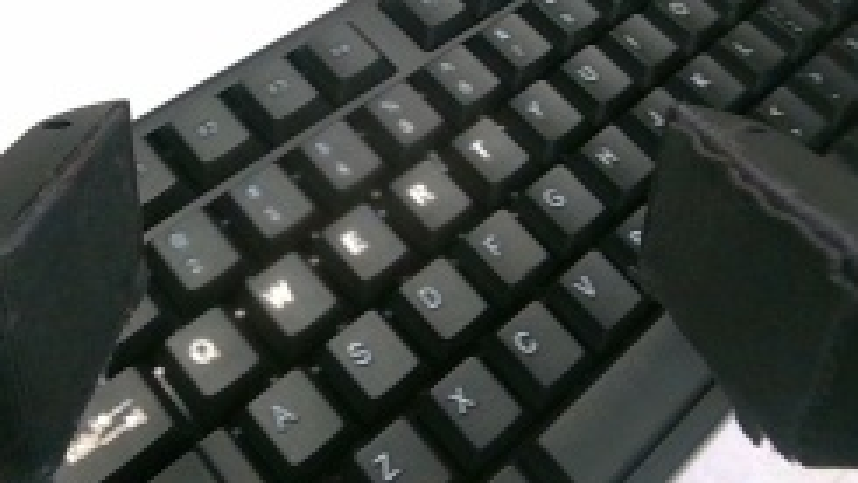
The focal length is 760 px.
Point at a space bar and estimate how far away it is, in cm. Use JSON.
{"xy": [614, 425], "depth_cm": 14.7}
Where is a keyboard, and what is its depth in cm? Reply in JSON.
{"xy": [407, 400], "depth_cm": 14.7}
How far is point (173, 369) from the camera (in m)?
0.141
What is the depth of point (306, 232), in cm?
15.9
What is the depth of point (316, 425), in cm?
13.9
